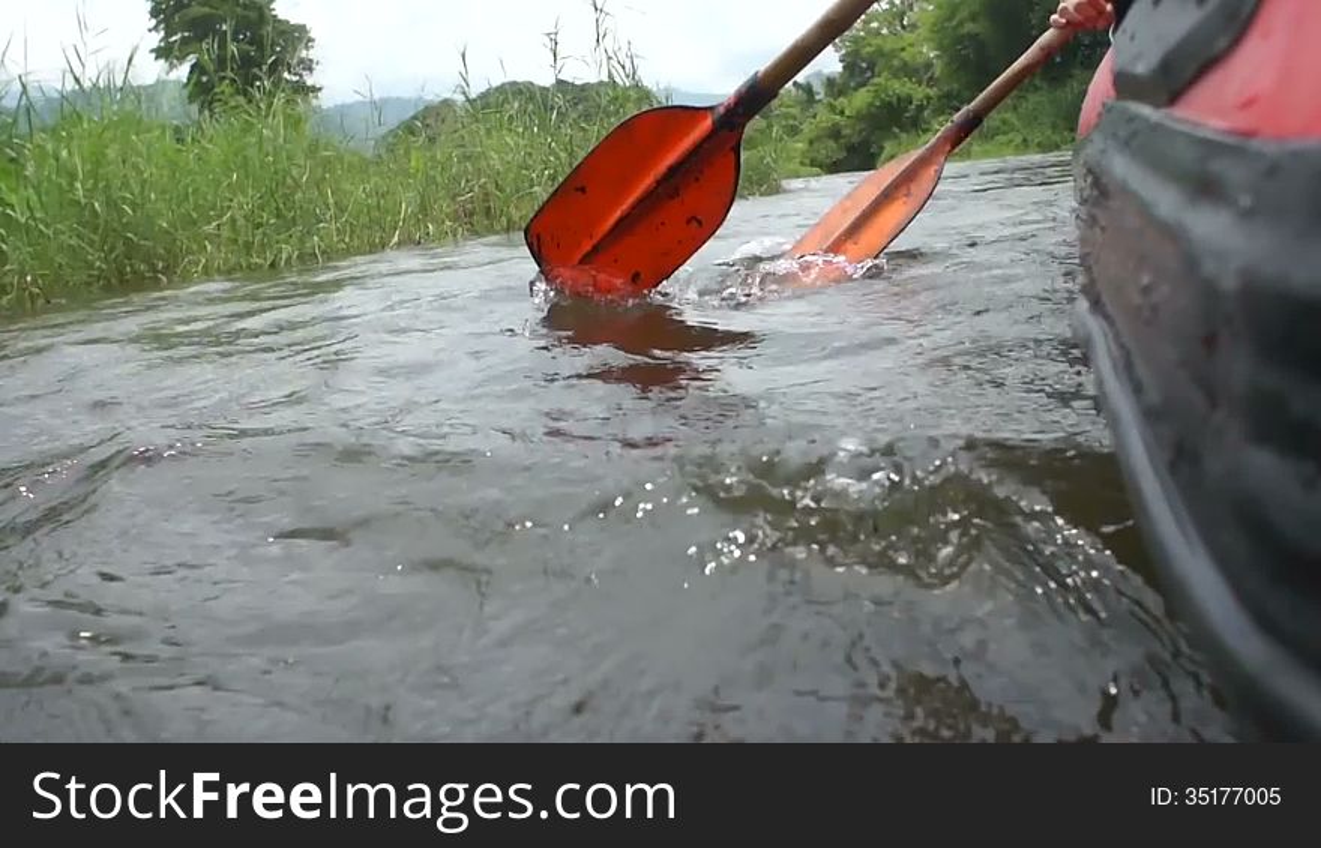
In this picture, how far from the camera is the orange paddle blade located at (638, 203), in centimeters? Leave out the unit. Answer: 283.2
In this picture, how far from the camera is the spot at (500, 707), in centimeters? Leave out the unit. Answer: 163.8
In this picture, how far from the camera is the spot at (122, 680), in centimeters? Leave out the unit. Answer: 168.2
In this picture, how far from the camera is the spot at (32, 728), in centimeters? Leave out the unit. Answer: 164.1
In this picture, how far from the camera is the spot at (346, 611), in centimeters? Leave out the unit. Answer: 175.1
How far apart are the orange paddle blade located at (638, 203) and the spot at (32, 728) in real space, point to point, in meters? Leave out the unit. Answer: 1.479
